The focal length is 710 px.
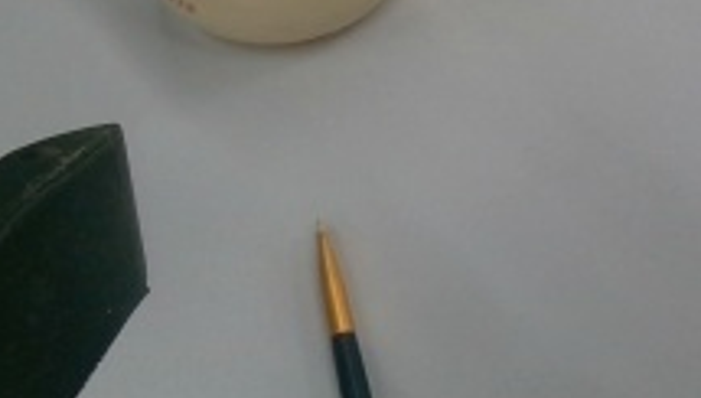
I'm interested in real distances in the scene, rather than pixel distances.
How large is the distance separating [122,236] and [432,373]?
12.9 cm

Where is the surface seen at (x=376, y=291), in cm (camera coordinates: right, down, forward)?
(0.9, 2.8, 21.7)

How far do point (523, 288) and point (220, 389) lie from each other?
92 mm

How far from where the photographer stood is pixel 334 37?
11.24 inches

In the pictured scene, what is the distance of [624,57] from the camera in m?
0.269

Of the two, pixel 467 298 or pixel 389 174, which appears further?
pixel 389 174

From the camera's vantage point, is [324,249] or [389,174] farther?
[389,174]

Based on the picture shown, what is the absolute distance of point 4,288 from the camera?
0.069m

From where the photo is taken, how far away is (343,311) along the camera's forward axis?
207 millimetres

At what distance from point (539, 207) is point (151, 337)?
0.125 meters

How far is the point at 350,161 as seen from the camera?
24.7cm

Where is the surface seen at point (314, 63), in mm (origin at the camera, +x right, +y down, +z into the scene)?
(-13, -52, 277)

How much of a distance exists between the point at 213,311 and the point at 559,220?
0.365ft

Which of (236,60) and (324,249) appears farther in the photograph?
(236,60)

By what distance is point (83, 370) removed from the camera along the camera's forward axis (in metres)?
0.082

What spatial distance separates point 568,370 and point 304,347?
0.076 m

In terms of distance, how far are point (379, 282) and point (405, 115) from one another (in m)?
0.069

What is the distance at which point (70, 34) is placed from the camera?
0.294 m

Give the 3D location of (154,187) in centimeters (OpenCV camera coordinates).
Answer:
(-6.3, -0.4, 24.6)

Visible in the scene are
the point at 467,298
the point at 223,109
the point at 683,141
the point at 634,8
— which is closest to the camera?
the point at 467,298

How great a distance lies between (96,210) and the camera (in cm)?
8.4

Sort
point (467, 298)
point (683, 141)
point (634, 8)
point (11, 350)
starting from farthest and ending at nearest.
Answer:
point (634, 8) → point (683, 141) → point (467, 298) → point (11, 350)

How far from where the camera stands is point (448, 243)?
0.225m
